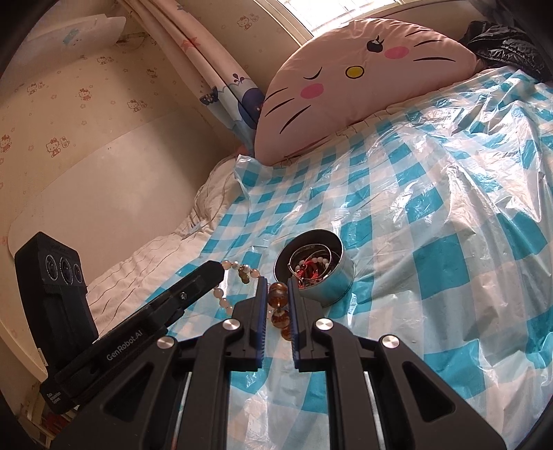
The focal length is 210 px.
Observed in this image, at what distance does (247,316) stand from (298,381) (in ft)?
0.507

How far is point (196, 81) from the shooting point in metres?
0.815

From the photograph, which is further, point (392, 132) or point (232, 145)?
point (232, 145)

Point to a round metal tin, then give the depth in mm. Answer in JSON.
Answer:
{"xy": [337, 280], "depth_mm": 236}

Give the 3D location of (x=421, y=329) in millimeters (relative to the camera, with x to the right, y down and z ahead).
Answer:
(129, 88, 145)

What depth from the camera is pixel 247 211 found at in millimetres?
671

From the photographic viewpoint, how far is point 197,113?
3.855ft

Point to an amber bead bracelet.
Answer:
[278, 301]

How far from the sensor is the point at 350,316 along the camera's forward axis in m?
0.213

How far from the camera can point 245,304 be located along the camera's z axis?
9.4 cm

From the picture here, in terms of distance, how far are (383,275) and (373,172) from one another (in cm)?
28.1

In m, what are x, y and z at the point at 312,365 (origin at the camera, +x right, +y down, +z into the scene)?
(0.012, 0.046, 0.062)

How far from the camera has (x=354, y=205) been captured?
14.33 inches

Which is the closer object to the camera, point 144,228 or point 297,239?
point 297,239

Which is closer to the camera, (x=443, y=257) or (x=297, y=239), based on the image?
(x=443, y=257)

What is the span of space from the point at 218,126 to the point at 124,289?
113.7 cm

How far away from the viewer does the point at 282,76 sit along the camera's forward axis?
742 millimetres

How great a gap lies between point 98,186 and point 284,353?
923 mm

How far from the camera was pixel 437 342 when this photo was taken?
12.5 cm

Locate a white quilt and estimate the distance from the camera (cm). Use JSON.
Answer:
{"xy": [145, 263], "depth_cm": 53.4}
